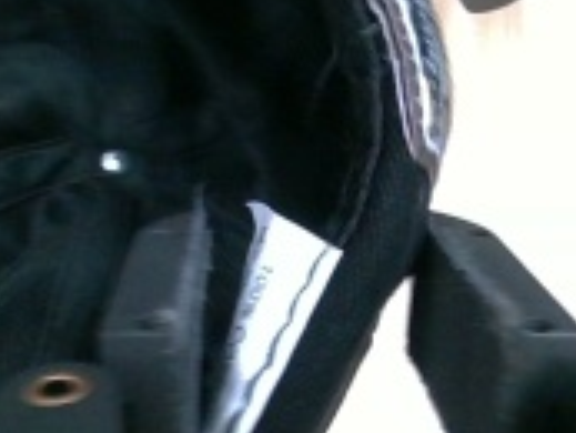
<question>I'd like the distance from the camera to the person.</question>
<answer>No person in view, so I can't say.</answer>
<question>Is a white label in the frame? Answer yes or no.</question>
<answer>yes</answer>
